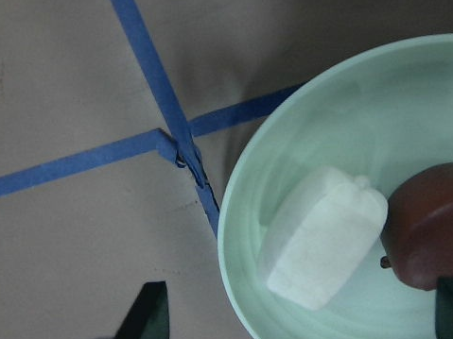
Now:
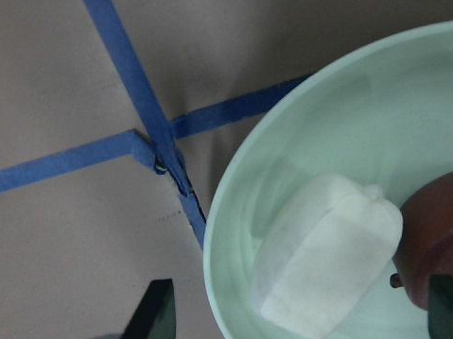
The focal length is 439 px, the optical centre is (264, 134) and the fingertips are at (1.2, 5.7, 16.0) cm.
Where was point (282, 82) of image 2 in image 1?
[286, 88]
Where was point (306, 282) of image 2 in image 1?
[305, 258]
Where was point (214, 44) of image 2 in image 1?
[228, 56]
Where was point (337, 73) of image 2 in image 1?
[332, 78]
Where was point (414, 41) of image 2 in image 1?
[399, 51]
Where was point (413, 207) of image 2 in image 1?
[399, 196]
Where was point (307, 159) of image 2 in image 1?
[307, 154]
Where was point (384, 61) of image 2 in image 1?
[373, 69]
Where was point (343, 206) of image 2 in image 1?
[336, 192]
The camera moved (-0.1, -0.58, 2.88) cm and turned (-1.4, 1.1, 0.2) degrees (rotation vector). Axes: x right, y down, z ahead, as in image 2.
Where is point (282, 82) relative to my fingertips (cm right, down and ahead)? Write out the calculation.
Match in image 1: (286, 88)
Lens distortion: small
With the camera's turn undone = (286, 88) rotated by (1.4, -1.1, -0.2) degrees = (277, 77)
Disparity in x = 277 - 282 = -5 px, too small to triangulate
Depth ≈ 17.4 cm
Right of the camera = (x - centre x) × depth / focal length = (282 - 264) × 17.4 / 439 = 0.7 cm
Down from the camera = (y - centre y) × depth / focal length = (82 - 134) × 17.4 / 439 = -2.1 cm
From the fingertips = (right, down, depth) - fingertips = (0.7, -2.1, 17.4) - (1.2, 5.7, 16.0) = (-0.5, -7.8, 1.4) cm
Is that point where the fingertips would close? no
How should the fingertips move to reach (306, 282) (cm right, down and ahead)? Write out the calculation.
Match in image 1: (305, 258)
Lens distortion: small
With the camera's turn undone = (305, 258) rotated by (1.4, -1.1, -0.2) degrees = (297, 246)
Disparity in y = 246 - 282 = -36 px
Pixels from centre = 246 - 134 = 112 px
Depth = (focal length × move down - pixels from centre × move ahead) / disparity = (439 × (-0.58) - 112 × 2.88) / (-36) = (-254.62 - 322.56) / (-36) = -577.18 / (-36) = 16.0 cm
Right of the camera = (x - centre x) × depth / focal length = (306 - 264) × 16.0 / 439 = 1.5 cm
Down from the camera = (y - centre y) × depth / focal length = (282 - 134) × 16.0 / 439 = 5.4 cm
From the fingertips = (right, down, depth) - fingertips = (1.5, 5.4, 16.0) - (1.2, 5.7, 16.0) = (0.3, -0.3, 0.0) cm
Is that point where the fingertips would close? yes
